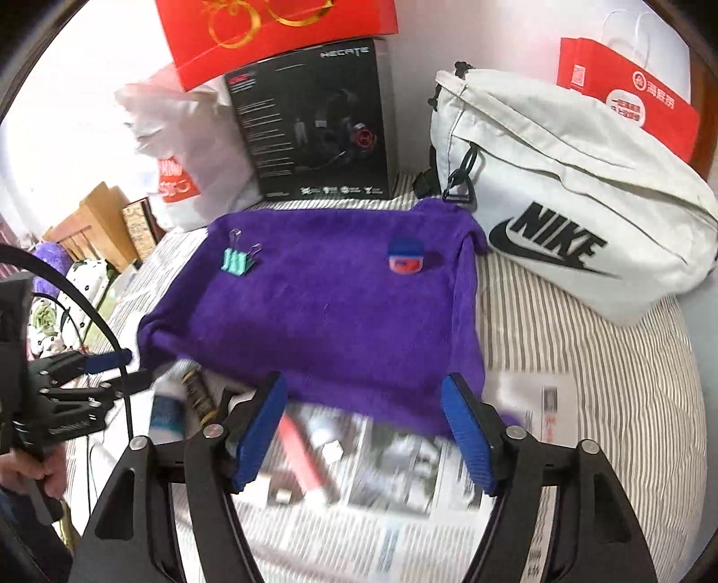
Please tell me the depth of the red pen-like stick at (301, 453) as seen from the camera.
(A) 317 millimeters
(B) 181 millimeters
B
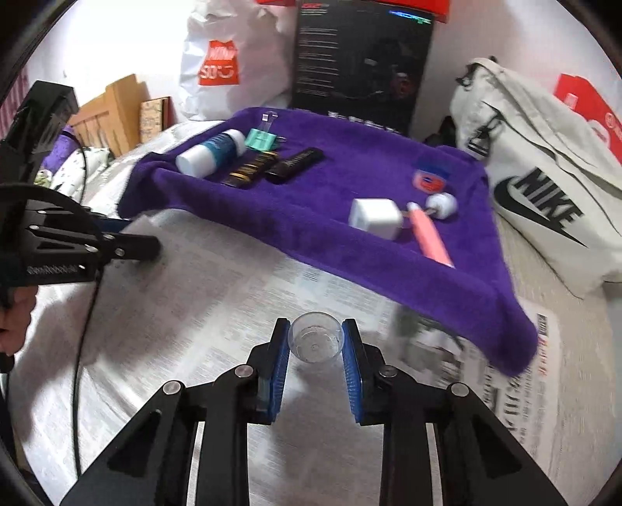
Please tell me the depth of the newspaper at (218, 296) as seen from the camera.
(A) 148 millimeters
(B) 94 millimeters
A
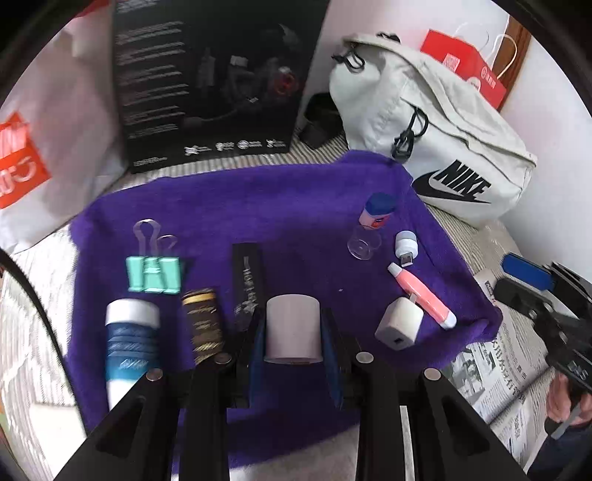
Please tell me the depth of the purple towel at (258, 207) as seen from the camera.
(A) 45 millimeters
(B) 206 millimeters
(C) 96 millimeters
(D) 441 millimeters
B
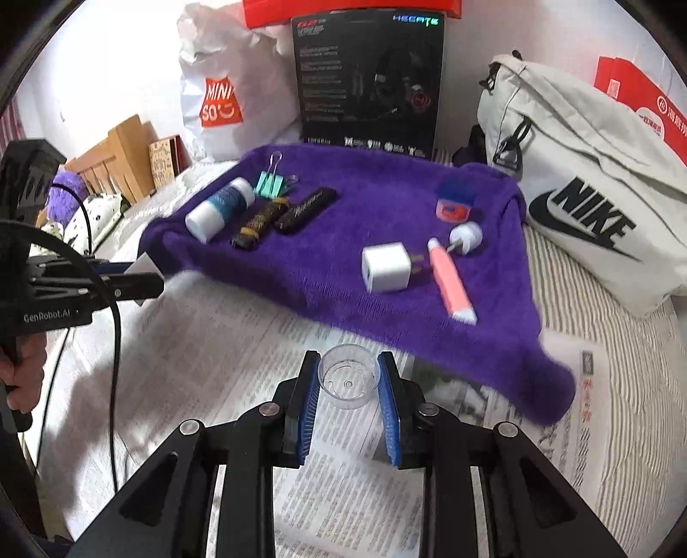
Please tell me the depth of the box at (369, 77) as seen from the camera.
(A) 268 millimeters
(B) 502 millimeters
A
